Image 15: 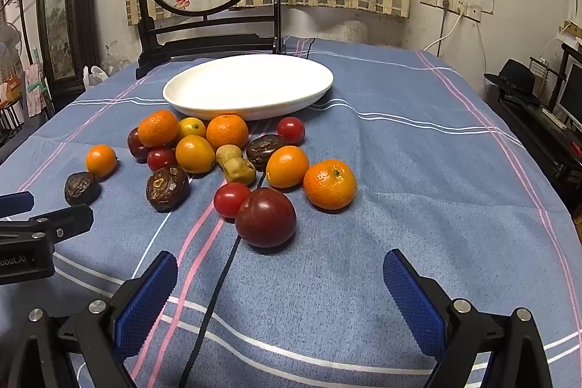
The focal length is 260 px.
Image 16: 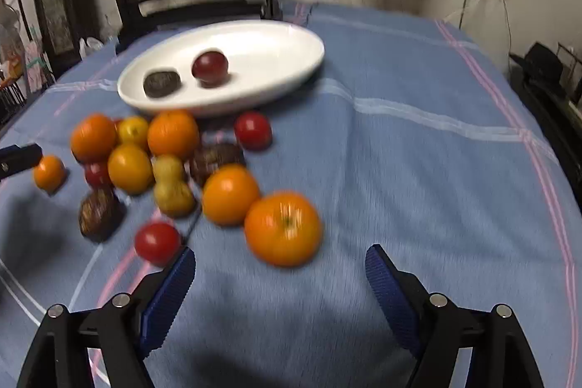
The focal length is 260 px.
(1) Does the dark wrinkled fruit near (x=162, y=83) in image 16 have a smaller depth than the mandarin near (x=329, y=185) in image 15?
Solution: no
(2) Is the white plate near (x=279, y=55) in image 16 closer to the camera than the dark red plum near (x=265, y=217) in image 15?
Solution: no
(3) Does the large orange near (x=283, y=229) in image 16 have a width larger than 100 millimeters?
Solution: no
